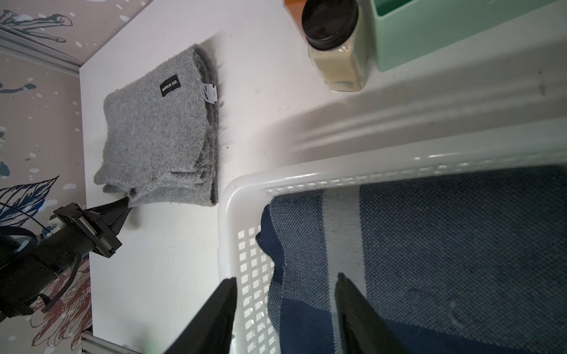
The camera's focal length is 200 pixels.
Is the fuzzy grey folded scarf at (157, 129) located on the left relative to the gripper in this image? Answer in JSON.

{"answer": true}

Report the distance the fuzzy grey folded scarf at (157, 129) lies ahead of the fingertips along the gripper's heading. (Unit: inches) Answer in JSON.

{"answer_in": 11.0}

